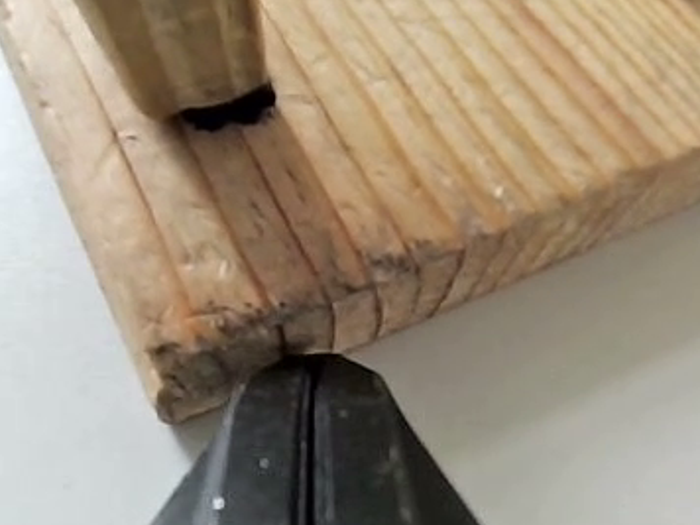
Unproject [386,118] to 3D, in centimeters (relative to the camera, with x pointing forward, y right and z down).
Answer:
(10.3, 0.6, -2.4)

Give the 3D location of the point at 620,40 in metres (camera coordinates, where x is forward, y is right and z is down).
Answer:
(0.124, 0.052, -0.042)

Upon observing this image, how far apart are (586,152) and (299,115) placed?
0.165ft

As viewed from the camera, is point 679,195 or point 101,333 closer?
point 101,333

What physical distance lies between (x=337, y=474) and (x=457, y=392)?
4.8 centimetres

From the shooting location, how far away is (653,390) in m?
0.113

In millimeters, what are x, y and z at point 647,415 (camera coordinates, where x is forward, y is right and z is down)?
(110, 55, 28)

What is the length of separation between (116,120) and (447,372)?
0.070 metres

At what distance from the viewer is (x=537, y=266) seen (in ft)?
0.393

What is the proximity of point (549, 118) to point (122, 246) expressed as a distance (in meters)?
0.075

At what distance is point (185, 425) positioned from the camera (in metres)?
0.092

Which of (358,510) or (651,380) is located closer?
(358,510)

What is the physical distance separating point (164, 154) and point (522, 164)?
5.8 cm

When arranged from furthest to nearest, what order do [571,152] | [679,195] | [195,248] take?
[679,195] → [571,152] → [195,248]

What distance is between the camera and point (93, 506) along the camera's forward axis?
8.6 cm

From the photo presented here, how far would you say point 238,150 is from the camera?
95mm

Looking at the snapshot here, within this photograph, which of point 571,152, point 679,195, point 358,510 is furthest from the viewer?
point 679,195

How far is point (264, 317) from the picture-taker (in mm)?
83

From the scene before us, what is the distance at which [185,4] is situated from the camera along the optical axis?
0.083 m

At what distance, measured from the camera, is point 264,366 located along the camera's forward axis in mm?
90

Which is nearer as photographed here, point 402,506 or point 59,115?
point 402,506

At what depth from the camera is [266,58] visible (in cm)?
10.7

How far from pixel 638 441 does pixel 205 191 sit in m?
0.087
